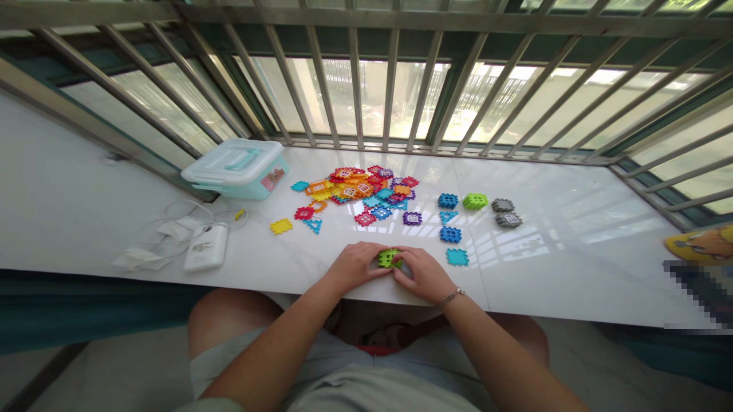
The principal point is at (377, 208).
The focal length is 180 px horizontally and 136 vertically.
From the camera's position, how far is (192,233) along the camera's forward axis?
453mm

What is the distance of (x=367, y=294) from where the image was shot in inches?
15.17

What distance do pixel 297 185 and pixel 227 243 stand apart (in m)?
0.284

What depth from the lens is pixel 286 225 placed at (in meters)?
0.494

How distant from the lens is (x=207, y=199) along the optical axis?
54.7cm

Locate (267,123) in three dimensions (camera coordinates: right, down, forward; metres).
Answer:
(-0.457, -0.467, 0.734)

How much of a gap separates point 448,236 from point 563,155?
27.34 inches

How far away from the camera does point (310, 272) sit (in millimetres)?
410

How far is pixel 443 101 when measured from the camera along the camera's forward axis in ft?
1.900

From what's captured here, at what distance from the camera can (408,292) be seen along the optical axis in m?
0.365

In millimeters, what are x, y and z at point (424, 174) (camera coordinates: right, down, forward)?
(252, -247, 962)

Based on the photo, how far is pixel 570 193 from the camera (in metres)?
0.800

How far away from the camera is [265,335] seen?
28.8 cm

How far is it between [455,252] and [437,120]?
59.8 cm

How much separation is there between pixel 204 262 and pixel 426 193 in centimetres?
101.9

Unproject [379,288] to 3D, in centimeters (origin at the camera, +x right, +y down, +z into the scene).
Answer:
(0.4, 23.3, 39.2)
